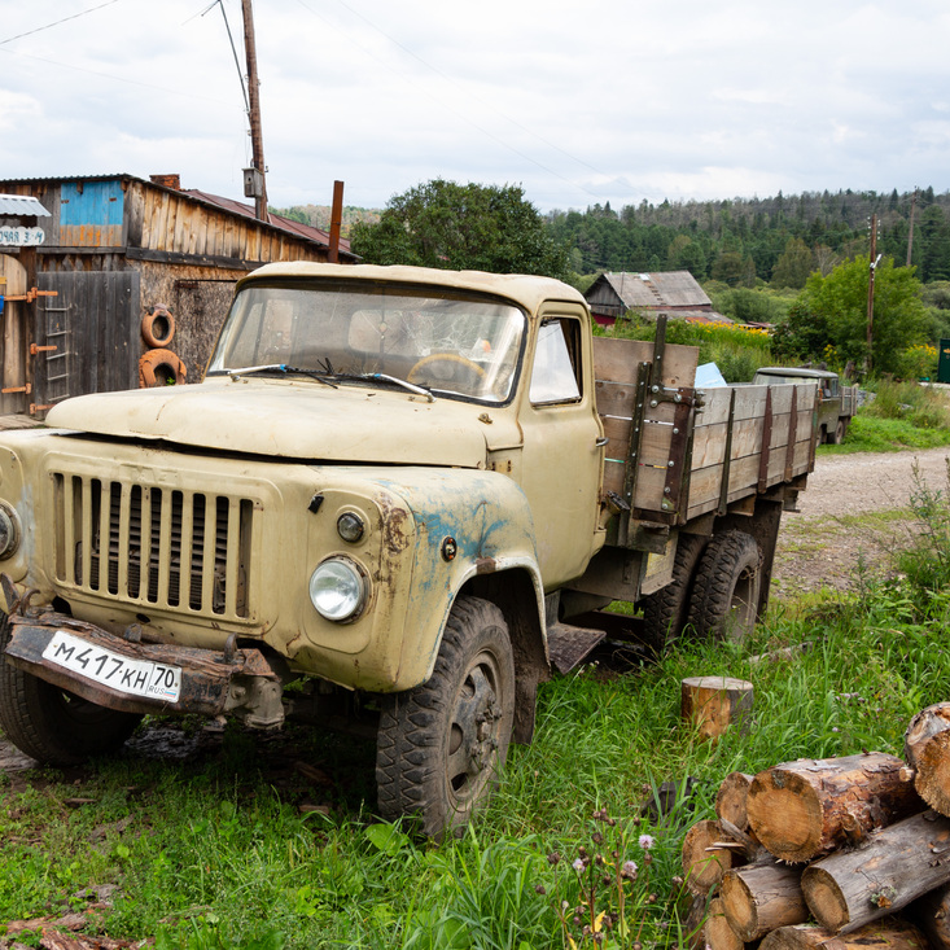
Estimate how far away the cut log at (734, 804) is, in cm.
322.1
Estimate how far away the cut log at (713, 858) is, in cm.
323.6
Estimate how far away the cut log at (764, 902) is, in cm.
291.8
